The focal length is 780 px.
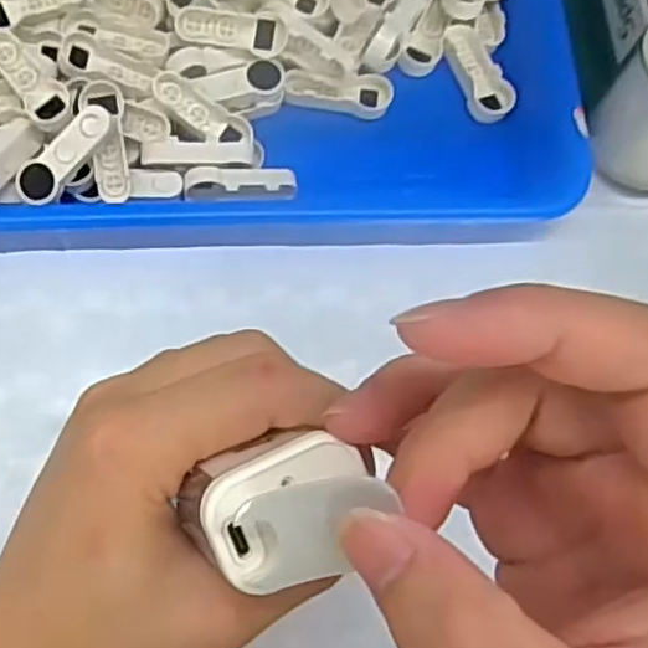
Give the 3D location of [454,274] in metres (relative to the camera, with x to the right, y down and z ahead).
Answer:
(0.052, -0.020, 0.359)

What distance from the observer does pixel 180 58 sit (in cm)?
35.3

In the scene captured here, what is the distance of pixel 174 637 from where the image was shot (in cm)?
18.7

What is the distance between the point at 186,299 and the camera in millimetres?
339

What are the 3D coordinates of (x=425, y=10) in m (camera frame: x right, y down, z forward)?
(0.043, -0.148, 0.406)

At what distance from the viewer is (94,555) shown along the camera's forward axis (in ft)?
0.59

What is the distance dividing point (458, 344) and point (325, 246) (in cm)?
21.6

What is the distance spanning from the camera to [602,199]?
15.91 inches

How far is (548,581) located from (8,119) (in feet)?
0.89

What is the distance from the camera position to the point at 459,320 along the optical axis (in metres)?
0.15

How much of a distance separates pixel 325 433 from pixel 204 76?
23.3cm

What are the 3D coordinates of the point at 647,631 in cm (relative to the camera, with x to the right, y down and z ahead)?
(5.6, 5.6, 15.3)

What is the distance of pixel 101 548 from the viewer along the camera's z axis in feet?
0.59

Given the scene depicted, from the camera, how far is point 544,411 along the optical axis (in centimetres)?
17.0

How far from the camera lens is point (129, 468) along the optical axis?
0.18 metres
